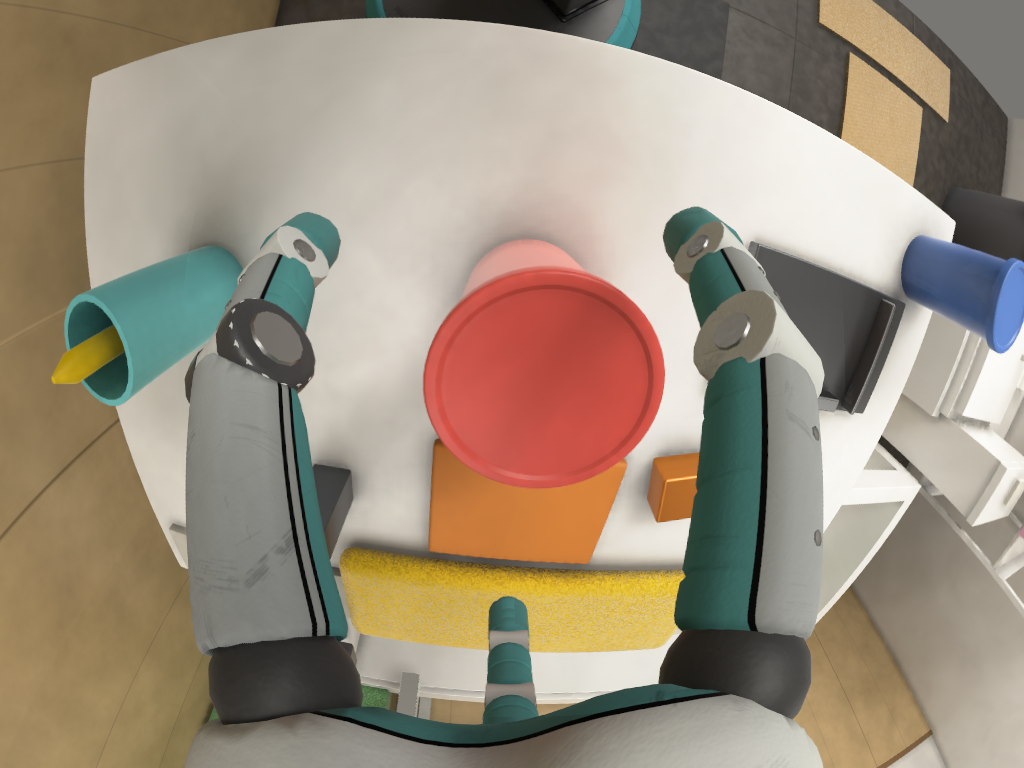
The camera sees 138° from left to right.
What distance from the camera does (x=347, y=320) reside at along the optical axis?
288mm

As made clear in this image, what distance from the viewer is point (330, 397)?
31.6 centimetres

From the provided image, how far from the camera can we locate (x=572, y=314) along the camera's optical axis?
0.148 metres

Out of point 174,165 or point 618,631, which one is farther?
point 618,631

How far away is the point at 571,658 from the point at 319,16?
6.842 ft

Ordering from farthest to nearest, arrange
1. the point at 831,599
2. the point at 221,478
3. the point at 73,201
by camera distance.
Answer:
the point at 831,599 > the point at 73,201 > the point at 221,478

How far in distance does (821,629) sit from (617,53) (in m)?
2.462

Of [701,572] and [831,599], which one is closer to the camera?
[701,572]

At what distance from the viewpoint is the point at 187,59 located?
18.5 cm

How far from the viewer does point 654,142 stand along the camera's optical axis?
0.779 ft

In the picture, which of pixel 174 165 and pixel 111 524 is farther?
pixel 111 524

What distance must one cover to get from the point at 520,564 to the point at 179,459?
0.377 m

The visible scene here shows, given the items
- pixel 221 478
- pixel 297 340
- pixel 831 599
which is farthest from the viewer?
pixel 831 599

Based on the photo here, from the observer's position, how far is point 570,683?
43.82 inches

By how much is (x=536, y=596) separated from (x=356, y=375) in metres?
0.267

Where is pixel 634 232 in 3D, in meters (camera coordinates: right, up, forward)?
(0.082, 0.102, 0.265)

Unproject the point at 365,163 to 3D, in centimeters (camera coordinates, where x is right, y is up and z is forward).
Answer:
(-9.5, 14.4, 24.0)

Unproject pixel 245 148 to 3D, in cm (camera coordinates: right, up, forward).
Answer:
(-18.8, 16.6, 22.6)

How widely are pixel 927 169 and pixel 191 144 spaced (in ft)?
6.703

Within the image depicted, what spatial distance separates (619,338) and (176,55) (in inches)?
15.00

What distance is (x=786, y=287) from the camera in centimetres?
27.0

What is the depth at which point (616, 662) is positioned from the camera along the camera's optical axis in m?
1.195

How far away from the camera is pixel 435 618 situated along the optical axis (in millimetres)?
396
